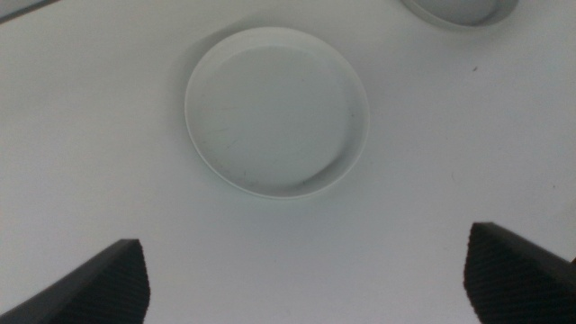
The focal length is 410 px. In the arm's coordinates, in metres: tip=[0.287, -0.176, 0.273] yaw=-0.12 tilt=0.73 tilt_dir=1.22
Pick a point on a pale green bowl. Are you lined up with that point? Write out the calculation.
Pale green bowl: pixel (276, 111)
Going straight down, the gripper lands at: (239, 291)
Offset right in the picture: about 0.037 m
Offset up in the picture: about 0.178 m
Picture right, in the arm's axes = (cos(yaw), sin(yaw)) = (cos(-0.12), sin(-0.12)) = (0.993, -0.120)
Picture up, in the arm's axes = (-sin(yaw), cos(yaw)) = (0.120, 0.993)
Move = offset right * picture right + offset up * picture up = 0.037 * (0.993, -0.120) + 0.178 * (0.120, 0.993) = (0.058, 0.172) m
Goal = tip + move = (0.287, -0.176) + (0.058, 0.172) = (0.345, -0.004) m
Length of the move = sqrt(0.058^2 + 0.172^2) = 0.182 m
Lined up (within 0.02 m)? 0.182 >= 0.02, so no
